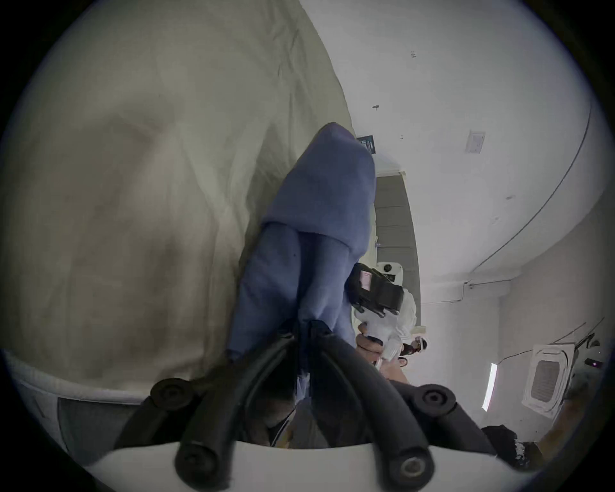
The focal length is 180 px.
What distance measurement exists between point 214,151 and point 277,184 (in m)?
0.068

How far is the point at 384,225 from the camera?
114.5cm

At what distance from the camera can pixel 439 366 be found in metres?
3.517

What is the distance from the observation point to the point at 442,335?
3897 mm

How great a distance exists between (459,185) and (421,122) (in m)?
0.847

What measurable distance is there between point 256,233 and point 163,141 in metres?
0.083

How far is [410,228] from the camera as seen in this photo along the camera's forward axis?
108.1 cm

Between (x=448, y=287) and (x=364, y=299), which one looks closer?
(x=364, y=299)

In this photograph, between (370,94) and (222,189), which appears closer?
(222,189)

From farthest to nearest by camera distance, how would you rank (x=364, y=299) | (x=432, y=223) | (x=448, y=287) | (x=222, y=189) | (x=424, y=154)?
1. (x=448, y=287)
2. (x=432, y=223)
3. (x=424, y=154)
4. (x=364, y=299)
5. (x=222, y=189)

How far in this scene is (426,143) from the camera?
1.016 m

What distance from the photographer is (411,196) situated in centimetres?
159.2

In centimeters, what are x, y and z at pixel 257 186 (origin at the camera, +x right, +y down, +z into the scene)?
(-3.6, -4.4, 12.3)

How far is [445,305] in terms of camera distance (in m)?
4.233

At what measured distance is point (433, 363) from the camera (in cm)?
361.9

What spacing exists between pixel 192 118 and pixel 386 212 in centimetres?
128.6

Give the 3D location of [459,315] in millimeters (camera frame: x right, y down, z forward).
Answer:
(4546, 2081, 3948)

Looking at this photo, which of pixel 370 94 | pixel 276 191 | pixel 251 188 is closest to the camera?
pixel 251 188

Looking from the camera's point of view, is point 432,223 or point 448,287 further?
point 448,287

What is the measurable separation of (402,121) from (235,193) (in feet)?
4.342

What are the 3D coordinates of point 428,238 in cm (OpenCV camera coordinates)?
(179.4, -12.4, 232.4)

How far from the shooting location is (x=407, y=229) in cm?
108.5

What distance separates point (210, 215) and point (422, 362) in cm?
587.6
